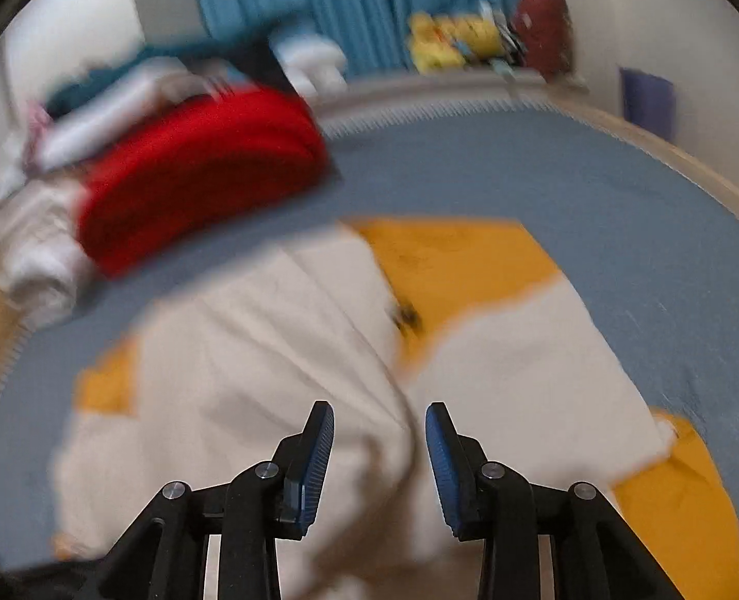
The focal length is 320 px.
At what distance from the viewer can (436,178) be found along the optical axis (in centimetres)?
54.6

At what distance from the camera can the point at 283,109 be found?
1.681 feet

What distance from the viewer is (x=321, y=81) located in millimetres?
866

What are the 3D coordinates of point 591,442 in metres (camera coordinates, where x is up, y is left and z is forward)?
(-0.094, -0.151, 0.162)

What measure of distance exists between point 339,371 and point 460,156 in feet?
1.887

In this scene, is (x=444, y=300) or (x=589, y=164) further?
(x=589, y=164)

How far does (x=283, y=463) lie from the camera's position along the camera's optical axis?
81 millimetres

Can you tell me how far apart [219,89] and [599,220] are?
0.741 m

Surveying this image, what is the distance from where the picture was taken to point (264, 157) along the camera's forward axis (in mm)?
470

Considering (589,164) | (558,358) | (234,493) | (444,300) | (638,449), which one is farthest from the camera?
(589,164)

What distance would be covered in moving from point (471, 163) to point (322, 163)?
0.957 ft

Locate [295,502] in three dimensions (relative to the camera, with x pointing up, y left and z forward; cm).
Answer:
(-5.0, 1.9, 6.7)

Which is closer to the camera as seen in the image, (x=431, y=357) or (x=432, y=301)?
(x=431, y=357)

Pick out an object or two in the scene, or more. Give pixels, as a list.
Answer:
- cream cloth (273,369)

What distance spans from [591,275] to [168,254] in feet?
2.393

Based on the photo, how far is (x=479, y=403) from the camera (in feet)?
0.674

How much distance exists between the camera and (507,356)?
0.226 metres

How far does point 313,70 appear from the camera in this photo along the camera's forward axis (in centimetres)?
84.5
